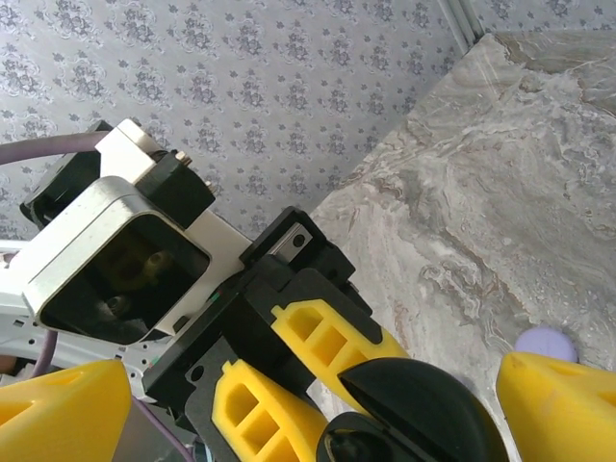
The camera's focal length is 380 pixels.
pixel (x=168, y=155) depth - 11.9 cm.
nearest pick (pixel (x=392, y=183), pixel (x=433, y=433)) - Pixel (x=433, y=433).
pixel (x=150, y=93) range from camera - 61.7 cm.
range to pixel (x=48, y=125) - 58.2 cm.
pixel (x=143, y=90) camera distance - 61.2 cm.
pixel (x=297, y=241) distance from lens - 16.6 cm.
